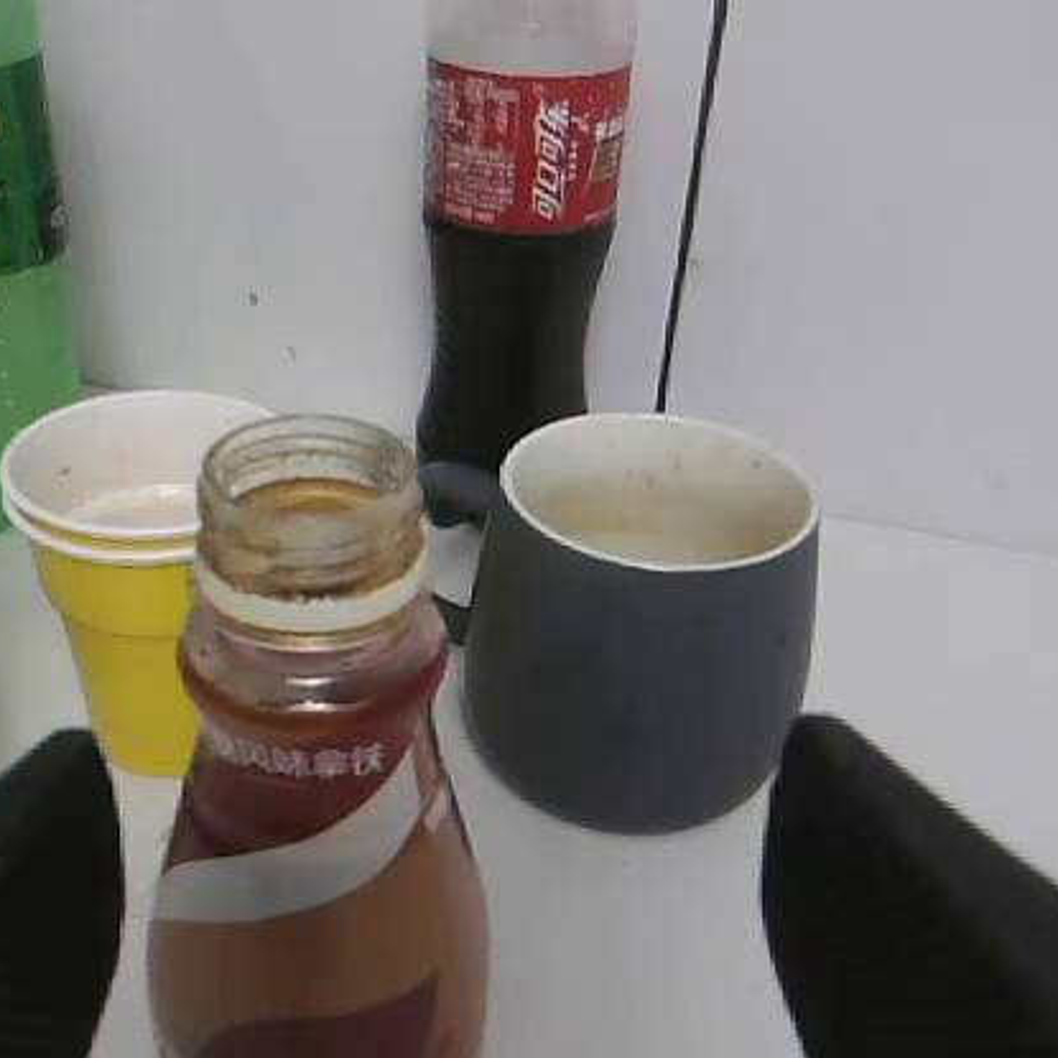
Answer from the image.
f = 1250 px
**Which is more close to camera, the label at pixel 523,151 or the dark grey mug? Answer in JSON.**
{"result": "dark grey mug"}

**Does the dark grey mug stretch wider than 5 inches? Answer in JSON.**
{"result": false}

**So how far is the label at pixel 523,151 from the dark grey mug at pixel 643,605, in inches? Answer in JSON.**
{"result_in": 5.8}

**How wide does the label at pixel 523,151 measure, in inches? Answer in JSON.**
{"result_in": 2.2}

